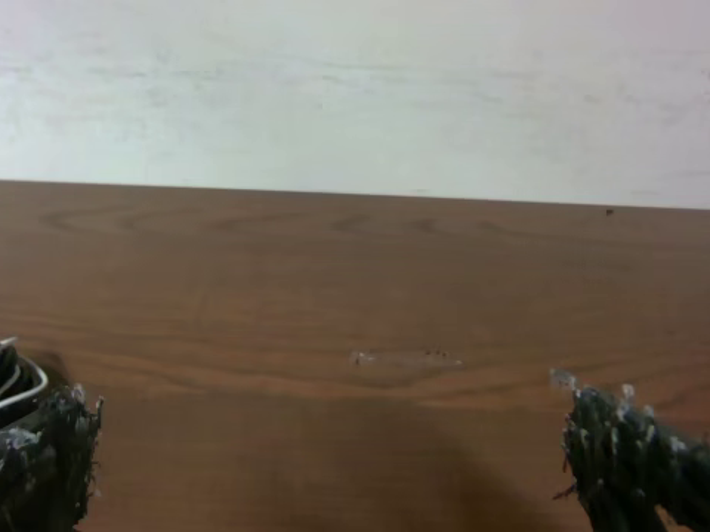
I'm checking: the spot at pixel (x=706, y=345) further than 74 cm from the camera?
No

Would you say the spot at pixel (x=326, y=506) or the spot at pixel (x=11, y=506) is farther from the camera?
spot at pixel (x=326, y=506)

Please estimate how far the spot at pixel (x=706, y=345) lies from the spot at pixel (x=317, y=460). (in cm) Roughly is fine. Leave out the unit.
33

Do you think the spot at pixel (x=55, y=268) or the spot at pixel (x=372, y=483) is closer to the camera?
spot at pixel (x=372, y=483)

